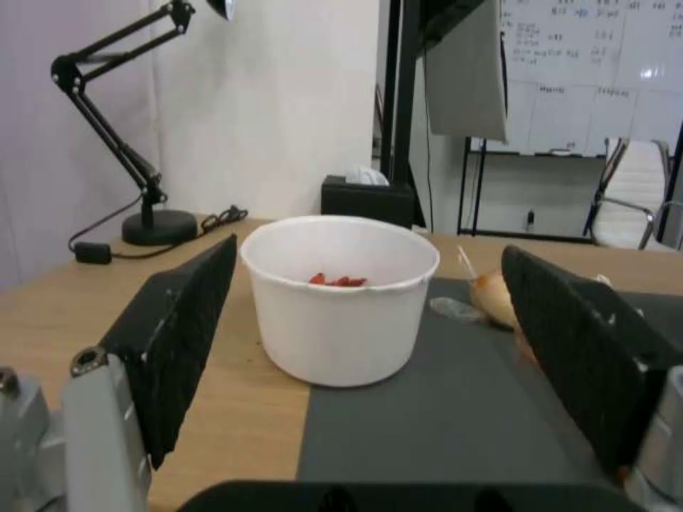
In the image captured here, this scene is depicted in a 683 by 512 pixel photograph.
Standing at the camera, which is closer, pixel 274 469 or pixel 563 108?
pixel 274 469

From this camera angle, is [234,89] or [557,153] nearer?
[234,89]

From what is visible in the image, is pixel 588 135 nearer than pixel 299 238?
No

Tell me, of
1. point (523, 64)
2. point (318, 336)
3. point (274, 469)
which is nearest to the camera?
point (274, 469)

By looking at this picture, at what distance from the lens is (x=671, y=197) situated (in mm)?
2742

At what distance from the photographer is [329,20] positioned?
0.778m

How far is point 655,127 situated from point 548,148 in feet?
2.683

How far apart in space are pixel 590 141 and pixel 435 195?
1.207 metres

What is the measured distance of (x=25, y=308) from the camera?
0.460m

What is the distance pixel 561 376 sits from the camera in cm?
9.4

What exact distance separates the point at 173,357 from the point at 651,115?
11.837 ft

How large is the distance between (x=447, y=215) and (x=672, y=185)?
1.745 m

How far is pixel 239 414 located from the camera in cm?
32.7

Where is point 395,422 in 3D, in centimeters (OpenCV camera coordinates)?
(5.3, 11.8, 32.7)

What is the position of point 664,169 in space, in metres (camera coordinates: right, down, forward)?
(2.172, -0.436, 2.284)

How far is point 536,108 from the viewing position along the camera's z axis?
2.633 m

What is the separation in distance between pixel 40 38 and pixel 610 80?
10.862ft

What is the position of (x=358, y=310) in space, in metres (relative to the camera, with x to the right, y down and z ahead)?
(0.017, 0.037, 0.321)

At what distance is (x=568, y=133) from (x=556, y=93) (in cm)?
25.4

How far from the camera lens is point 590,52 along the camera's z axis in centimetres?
252.7

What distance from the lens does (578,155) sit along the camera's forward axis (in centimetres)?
268.8

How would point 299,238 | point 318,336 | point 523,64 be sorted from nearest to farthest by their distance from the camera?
point 318,336
point 299,238
point 523,64

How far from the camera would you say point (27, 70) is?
0.802 m
